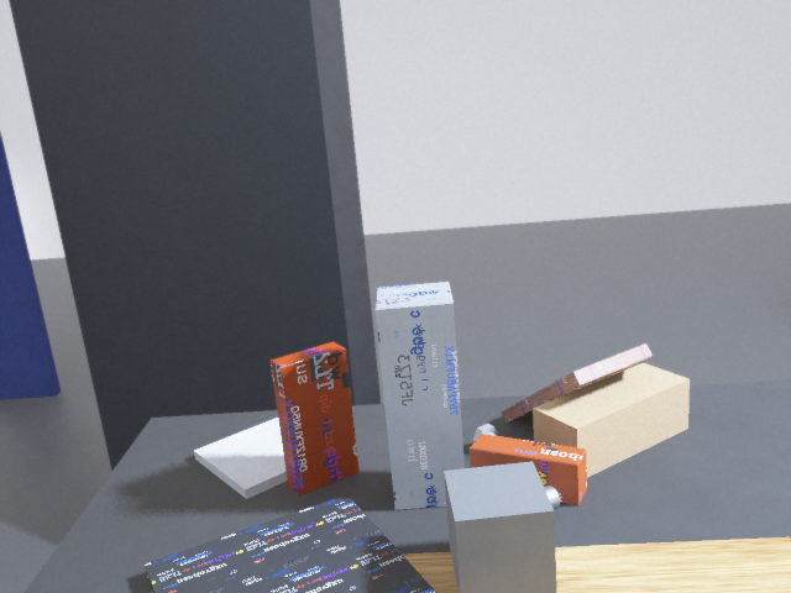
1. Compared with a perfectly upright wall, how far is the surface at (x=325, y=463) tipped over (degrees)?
0 degrees.
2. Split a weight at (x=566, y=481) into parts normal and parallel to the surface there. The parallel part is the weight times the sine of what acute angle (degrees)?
90 degrees.
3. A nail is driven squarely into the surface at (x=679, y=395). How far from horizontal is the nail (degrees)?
0 degrees.
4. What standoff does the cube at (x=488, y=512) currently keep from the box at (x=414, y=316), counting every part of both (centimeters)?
4.7 cm.
